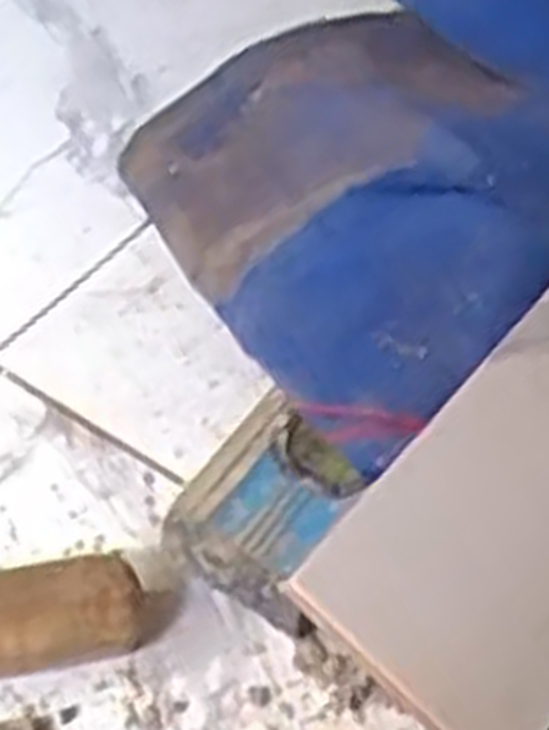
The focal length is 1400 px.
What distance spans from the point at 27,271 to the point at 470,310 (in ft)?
0.626

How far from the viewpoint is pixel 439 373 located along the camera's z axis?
49.6cm

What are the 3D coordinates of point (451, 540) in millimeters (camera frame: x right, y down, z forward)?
(57, 57, 447)

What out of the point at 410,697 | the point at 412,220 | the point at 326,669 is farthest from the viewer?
the point at 412,220

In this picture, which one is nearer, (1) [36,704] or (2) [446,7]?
(1) [36,704]

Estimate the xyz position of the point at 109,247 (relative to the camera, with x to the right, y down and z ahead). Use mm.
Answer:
(-69, -49, 595)

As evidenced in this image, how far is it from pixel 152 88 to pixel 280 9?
0.107 m

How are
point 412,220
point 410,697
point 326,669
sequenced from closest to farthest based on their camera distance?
1. point 410,697
2. point 326,669
3. point 412,220

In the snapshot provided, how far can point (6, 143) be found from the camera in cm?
63.6

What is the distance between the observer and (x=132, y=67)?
671 mm

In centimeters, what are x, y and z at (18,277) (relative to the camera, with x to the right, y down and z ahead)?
(-10.5, -3.6, 58.2)

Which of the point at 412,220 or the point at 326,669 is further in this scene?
the point at 412,220

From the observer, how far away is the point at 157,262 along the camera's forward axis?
59.2 cm

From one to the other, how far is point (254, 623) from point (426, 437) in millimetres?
87

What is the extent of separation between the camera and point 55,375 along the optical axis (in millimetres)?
547

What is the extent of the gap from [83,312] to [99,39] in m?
0.176

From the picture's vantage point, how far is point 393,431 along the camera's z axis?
18.85 inches

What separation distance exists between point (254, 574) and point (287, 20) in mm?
365

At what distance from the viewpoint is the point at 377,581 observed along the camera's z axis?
42.9 cm

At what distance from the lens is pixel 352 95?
576 mm

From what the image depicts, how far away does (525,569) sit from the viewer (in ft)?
1.487

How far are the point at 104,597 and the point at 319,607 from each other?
0.242 ft
